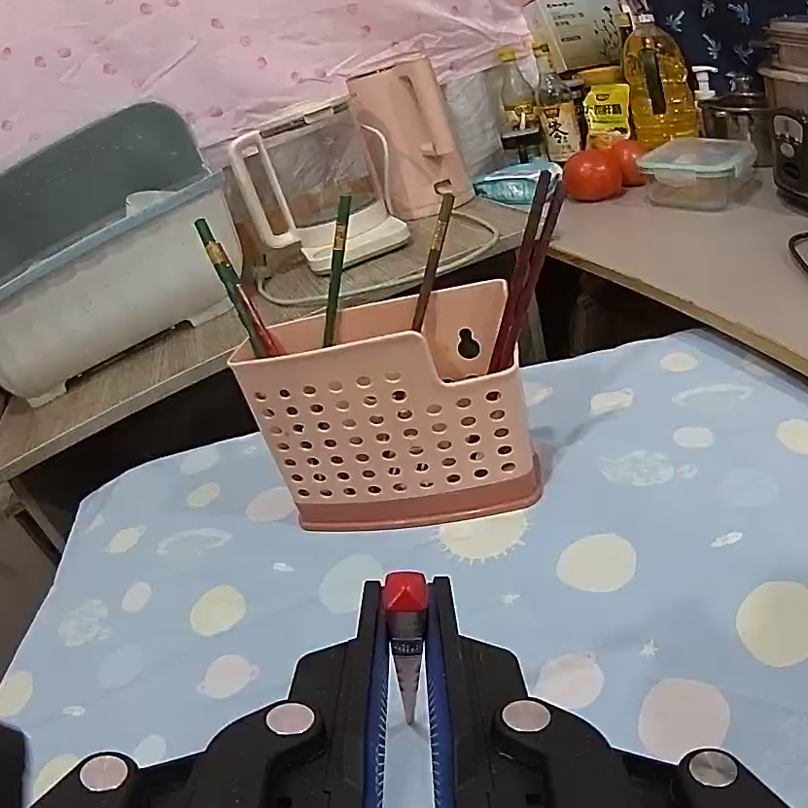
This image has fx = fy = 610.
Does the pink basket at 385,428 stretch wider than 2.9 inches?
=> yep
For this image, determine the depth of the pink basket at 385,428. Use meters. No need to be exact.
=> That's 0.39 meters.
